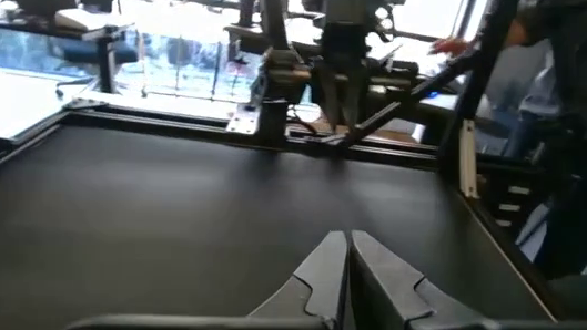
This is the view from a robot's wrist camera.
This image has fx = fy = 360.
the spot at pixel (x=275, y=64) camera range (inches) = 22.2
more distant: the spot at pixel (x=19, y=63) or the spot at pixel (x=67, y=193) = spot at pixel (x=19, y=63)
depth to the spot at pixel (x=154, y=115) (inches) = 28.2
the spot at pixel (x=200, y=203) z distance from camera (inches) = 19.8
camera-to-spot at pixel (x=246, y=222) distance (inches) = 18.9
the spot at pixel (x=445, y=299) depth from viewpoint (inches) = 2.4
